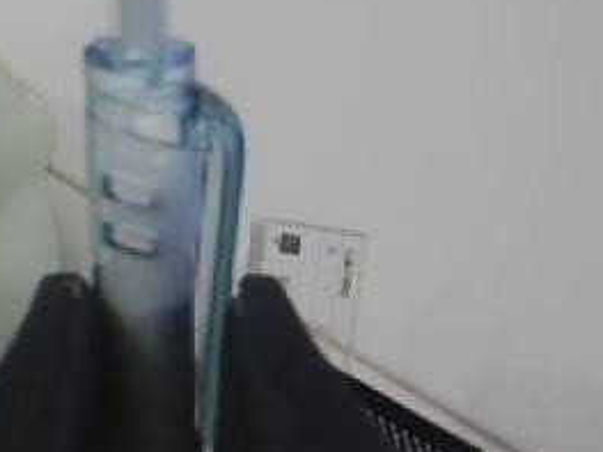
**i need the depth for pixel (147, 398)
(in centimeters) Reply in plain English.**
Pixel (147, 398) appears at a camera distance of 11.3 centimetres.

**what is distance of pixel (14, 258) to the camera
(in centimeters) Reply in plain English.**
In this image, the depth of pixel (14, 258) is roughly 38.3 centimetres.

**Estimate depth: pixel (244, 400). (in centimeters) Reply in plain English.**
The depth of pixel (244, 400) is 9.4 centimetres.

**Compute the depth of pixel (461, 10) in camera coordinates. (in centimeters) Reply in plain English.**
From the lens, pixel (461, 10) is about 60.3 centimetres away.

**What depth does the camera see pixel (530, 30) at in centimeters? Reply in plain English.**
Along the camera's viewing axis, pixel (530, 30) is 60.3 centimetres out.

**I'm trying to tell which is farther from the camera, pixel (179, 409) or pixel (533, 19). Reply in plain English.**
Of pixel (179, 409) and pixel (533, 19), the more remote from the camera is pixel (533, 19).

